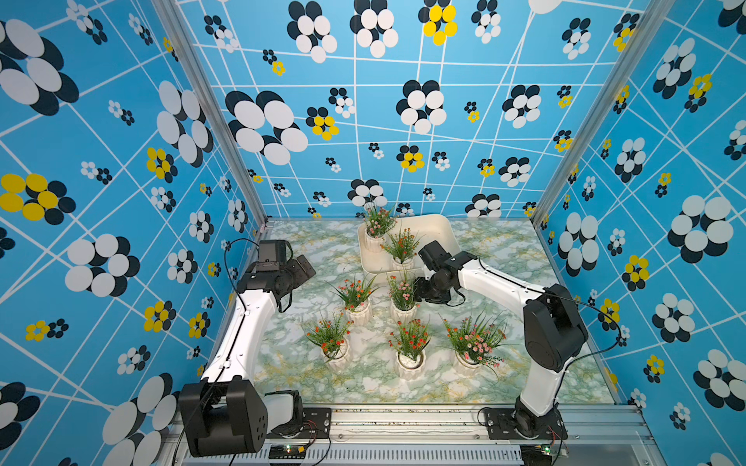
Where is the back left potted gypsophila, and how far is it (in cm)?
(378, 221), 102.1 cm
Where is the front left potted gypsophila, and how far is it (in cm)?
(333, 336), 78.7 cm
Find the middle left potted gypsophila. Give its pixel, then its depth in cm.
(356, 294), 85.1 cm
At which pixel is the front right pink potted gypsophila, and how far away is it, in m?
(476, 343), 0.735 m
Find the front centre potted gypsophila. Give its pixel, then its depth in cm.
(409, 341), 73.7 cm
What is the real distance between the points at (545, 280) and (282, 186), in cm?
106.3
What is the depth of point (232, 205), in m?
1.055
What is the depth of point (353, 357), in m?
0.866
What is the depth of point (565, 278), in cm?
107.6
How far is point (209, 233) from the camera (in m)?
0.910
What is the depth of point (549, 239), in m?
1.178
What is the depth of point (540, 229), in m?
1.243
